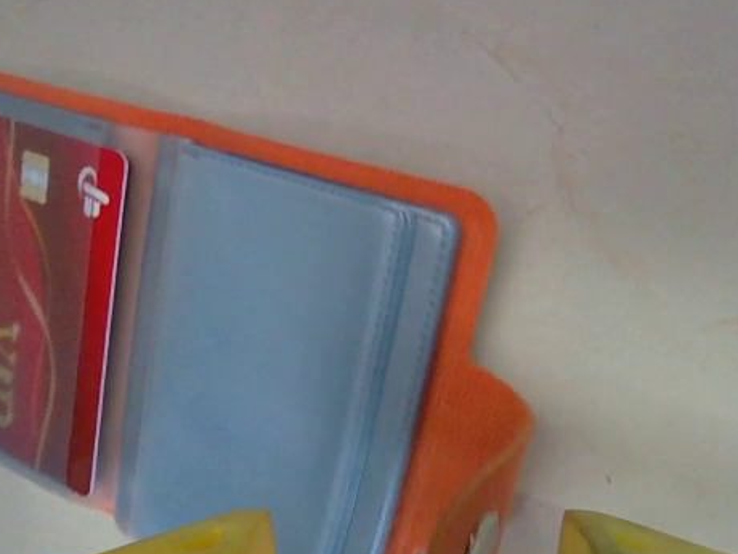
Query: Checking: how far is point (705,370) from my camera right now?
A: 10.6 cm B: 6.4 cm C: 17.8 cm
Result: A
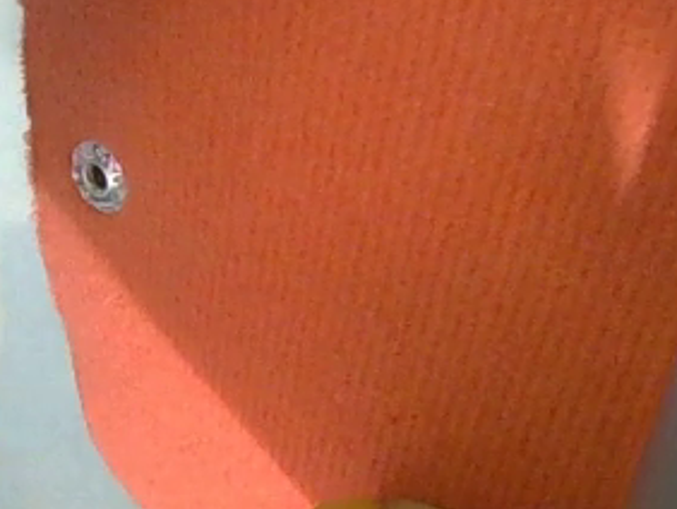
Query: Checking: how far is point (246,231) from my camera right now?
A: 11.8 cm B: 5.9 cm
Result: A
